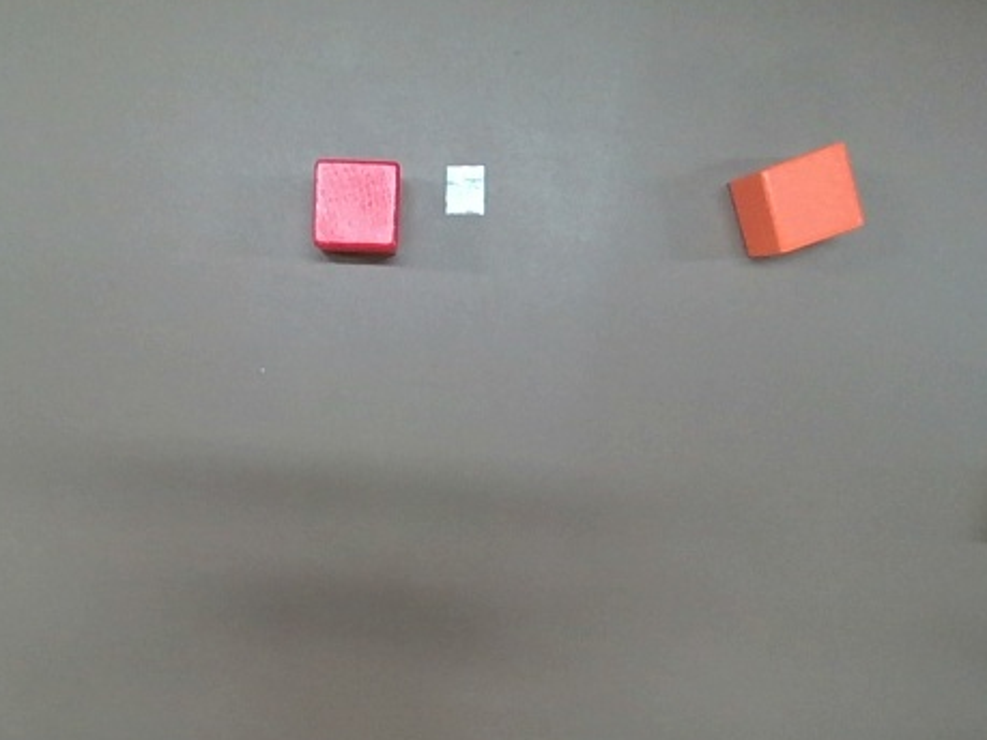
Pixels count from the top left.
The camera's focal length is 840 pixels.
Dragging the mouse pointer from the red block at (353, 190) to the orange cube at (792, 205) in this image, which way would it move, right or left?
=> Right.
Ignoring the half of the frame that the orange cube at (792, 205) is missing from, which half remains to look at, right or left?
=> Right.
